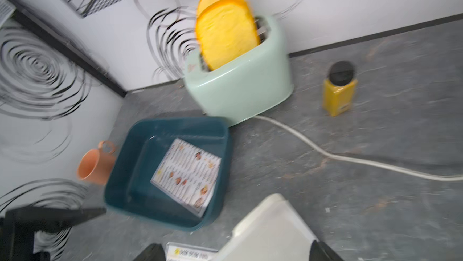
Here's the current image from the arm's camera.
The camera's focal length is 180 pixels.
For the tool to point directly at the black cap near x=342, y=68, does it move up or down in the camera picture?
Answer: up
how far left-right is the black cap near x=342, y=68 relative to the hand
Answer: 18.3 centimeters right
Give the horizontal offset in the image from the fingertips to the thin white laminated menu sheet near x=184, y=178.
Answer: 14.6 centimeters left
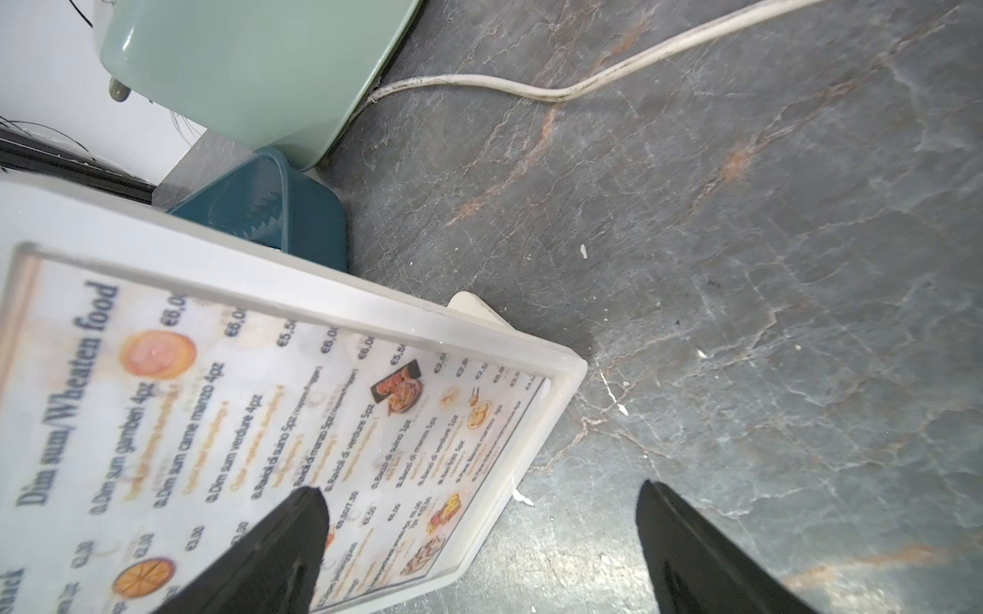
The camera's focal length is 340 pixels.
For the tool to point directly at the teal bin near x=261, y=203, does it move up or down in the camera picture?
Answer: up
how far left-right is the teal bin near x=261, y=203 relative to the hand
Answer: 24.0 centimeters left
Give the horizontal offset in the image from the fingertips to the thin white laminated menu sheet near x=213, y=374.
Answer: 7.8 centimeters left
